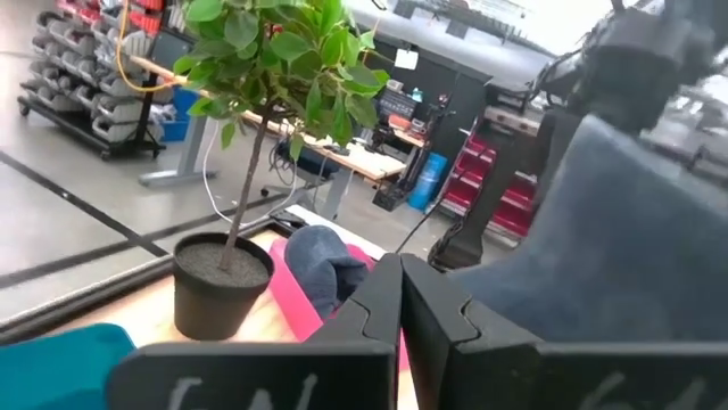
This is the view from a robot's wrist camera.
Which way should the camera pan to push the blue tray seen at (57, 368) further from the centre of the view, right or left?
=> right
Want the blue tray seen at (57, 368) farther from the image centre? Push it from which side, left or right?
=> right
